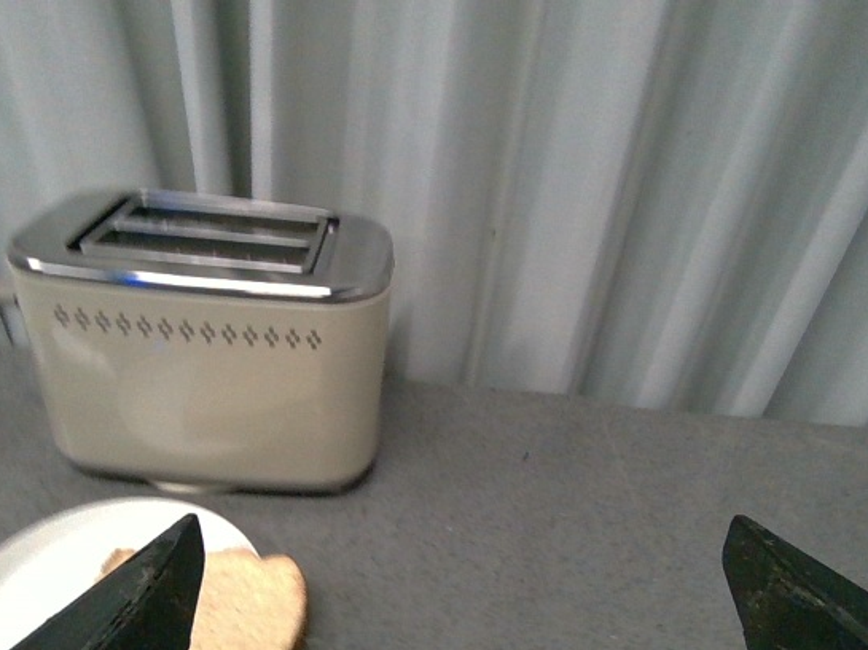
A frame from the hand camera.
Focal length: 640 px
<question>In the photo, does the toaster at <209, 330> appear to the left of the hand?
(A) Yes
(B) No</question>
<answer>(A) Yes</answer>
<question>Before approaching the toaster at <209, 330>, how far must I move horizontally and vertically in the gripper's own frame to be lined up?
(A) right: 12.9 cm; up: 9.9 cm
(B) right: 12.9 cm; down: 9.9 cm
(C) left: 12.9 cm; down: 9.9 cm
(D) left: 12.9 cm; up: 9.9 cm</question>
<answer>(C) left: 12.9 cm; down: 9.9 cm</answer>
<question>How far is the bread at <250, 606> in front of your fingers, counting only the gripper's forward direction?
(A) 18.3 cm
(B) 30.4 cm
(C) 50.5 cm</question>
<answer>(A) 18.3 cm</answer>
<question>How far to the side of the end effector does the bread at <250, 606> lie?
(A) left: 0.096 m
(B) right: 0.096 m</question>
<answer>(A) left: 0.096 m</answer>
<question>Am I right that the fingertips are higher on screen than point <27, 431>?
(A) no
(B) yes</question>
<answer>(A) no</answer>
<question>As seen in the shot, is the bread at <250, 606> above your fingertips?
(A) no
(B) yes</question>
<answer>(A) no</answer>
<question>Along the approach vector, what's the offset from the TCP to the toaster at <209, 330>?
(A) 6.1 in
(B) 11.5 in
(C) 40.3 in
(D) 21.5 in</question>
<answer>(B) 11.5 in</answer>
